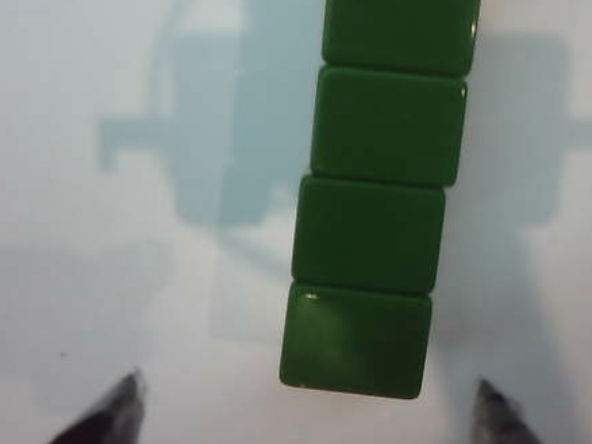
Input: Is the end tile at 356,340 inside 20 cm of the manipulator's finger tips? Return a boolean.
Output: true
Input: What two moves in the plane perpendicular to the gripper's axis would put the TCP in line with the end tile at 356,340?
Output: right by 0.6 cm; down by 5.9 cm
